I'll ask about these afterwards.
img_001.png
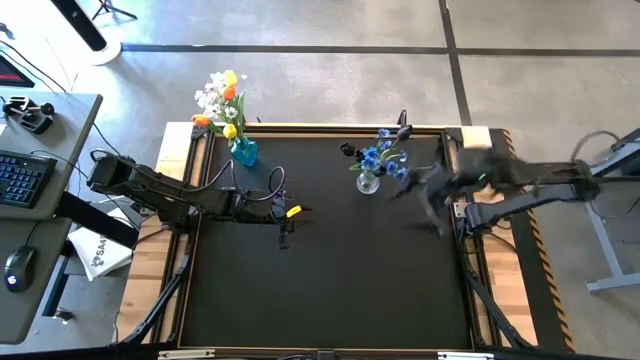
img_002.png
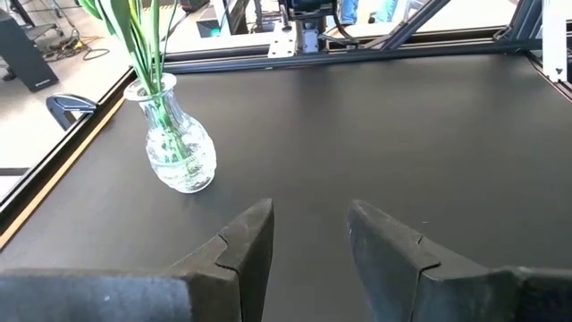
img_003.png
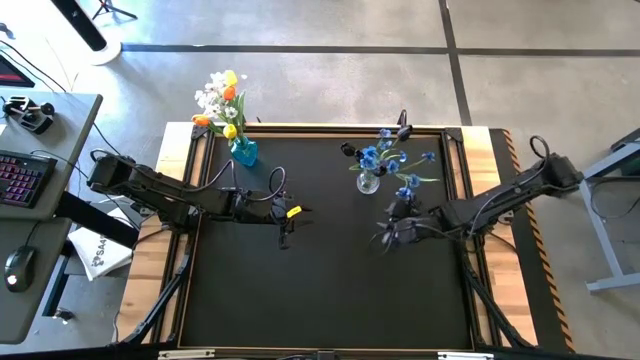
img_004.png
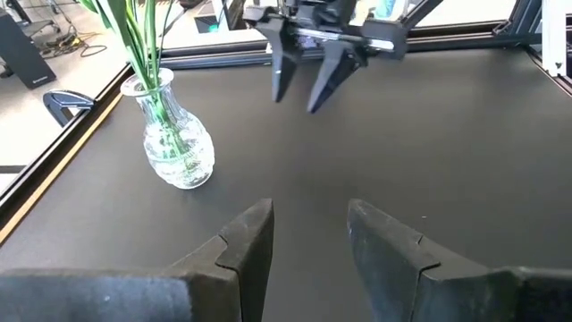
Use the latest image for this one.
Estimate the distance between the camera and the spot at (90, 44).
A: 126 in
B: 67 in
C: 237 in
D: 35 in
A
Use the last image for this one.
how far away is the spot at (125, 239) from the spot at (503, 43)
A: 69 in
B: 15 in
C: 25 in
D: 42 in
C
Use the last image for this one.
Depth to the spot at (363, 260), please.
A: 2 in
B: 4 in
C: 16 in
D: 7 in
B
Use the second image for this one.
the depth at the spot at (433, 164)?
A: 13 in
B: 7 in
A
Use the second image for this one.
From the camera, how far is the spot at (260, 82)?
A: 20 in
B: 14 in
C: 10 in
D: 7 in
A
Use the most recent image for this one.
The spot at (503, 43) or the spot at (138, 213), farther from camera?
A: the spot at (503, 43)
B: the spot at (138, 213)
A
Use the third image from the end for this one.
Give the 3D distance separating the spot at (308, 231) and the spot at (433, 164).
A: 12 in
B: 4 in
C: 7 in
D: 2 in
C
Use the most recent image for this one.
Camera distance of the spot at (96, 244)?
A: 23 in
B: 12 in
B
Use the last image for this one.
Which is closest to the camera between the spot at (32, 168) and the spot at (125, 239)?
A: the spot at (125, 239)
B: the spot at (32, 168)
A
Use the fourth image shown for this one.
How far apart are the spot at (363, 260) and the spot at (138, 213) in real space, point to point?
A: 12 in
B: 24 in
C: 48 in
A
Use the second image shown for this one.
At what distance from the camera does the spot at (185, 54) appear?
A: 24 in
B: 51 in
A
